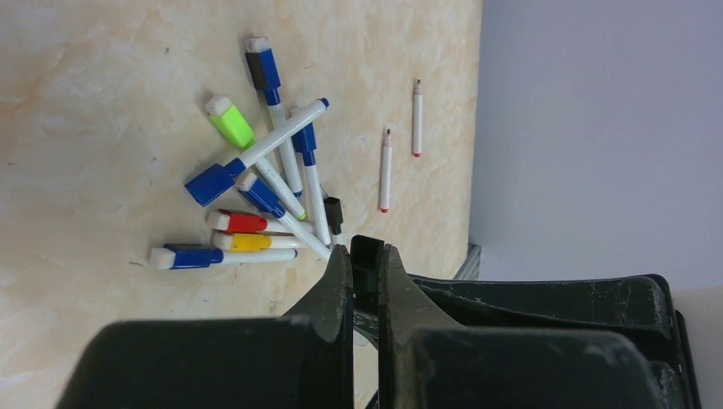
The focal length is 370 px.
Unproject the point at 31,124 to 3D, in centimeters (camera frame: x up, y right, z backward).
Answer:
(3.2, -13.4, -14.5)

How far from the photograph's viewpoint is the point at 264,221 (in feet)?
0.819

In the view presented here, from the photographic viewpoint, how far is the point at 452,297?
0.153 m

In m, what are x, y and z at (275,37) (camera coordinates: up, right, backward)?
(0.107, -0.059, -0.235)

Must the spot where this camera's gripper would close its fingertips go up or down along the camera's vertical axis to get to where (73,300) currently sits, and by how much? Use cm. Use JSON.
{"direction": "down", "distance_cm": 2.6}

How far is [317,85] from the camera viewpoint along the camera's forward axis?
276 mm

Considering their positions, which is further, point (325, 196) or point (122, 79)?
point (325, 196)

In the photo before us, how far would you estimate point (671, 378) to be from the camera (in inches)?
4.89

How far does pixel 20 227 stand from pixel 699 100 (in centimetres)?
68.4

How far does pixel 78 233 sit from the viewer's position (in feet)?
0.550

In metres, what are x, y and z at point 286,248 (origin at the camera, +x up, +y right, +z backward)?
(-0.033, -0.061, -0.274)

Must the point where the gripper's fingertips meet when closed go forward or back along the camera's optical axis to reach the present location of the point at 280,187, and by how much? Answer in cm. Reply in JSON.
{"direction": "forward", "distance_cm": 10.5}

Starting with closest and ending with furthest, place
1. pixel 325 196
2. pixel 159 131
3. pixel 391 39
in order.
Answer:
pixel 159 131 → pixel 325 196 → pixel 391 39

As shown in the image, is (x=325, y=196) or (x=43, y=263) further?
(x=325, y=196)

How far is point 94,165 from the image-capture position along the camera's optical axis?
0.167 meters

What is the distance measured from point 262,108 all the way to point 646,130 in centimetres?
55.5

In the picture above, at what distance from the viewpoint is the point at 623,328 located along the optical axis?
0.432ft

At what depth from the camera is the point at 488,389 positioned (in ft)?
0.098

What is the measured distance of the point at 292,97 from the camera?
0.844ft

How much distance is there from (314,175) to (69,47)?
157 mm

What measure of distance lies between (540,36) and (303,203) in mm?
474

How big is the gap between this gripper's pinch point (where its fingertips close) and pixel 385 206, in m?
0.244

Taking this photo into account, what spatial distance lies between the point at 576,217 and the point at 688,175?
0.166 m

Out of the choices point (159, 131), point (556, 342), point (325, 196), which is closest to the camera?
point (556, 342)

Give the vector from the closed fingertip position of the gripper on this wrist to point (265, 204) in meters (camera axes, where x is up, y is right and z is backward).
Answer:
(0.020, -0.067, -0.092)

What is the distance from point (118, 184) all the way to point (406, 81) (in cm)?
28.8

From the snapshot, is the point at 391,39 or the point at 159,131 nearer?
the point at 159,131
